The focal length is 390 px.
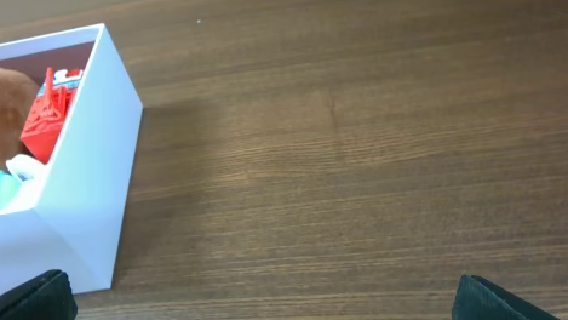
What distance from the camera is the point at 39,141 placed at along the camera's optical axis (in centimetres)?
27.9

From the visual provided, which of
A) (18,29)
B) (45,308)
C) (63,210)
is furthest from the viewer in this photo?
(18,29)

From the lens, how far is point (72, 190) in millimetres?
220

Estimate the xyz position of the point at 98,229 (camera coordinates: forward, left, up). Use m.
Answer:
(0.247, 0.119, -0.045)

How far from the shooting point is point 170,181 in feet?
1.022

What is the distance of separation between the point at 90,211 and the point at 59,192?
3.5 cm

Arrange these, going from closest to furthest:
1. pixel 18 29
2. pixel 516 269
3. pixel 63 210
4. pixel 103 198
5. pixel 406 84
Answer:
pixel 63 210
pixel 516 269
pixel 103 198
pixel 406 84
pixel 18 29

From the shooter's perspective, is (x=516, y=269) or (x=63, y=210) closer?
(x=63, y=210)

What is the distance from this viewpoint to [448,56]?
1.249 feet

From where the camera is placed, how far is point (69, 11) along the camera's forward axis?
0.563m

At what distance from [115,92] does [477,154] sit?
28.6cm

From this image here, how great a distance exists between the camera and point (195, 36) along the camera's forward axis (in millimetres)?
464

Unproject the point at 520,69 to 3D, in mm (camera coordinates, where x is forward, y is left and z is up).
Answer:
(355, -208, 80)

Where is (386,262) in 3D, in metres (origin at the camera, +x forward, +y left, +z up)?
(0.247, -0.063, -0.063)

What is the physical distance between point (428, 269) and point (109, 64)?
0.277 m

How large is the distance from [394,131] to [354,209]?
8.3cm

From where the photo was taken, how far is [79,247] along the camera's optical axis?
0.721ft

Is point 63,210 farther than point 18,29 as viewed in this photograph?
No

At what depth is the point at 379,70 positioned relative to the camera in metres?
0.377

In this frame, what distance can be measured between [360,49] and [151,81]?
22.2cm

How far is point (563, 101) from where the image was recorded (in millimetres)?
323

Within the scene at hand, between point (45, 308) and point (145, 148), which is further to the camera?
point (145, 148)

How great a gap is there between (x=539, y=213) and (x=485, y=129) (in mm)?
80
